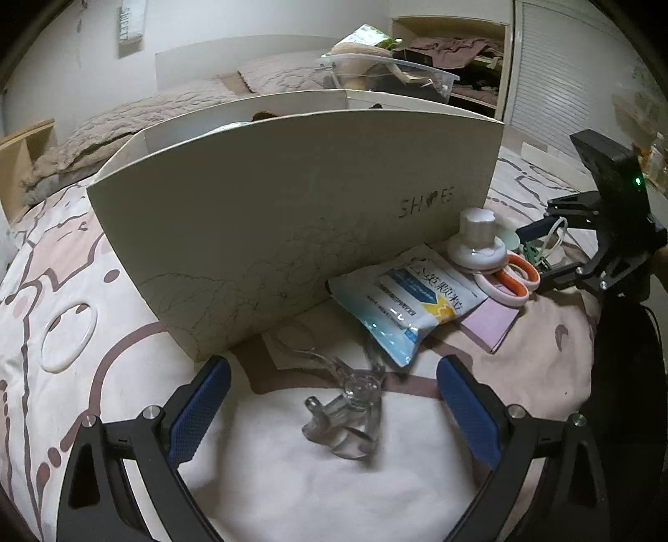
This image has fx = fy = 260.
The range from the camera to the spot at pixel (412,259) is 17.7 centimeters.
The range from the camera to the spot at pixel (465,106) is 102.7 centimeters.
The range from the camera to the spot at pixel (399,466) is 9.1 centimeters.
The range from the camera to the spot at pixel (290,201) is 10.6 centimeters.
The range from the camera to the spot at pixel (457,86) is 101.5 centimeters.
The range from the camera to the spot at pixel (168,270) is 9.2 centimeters.
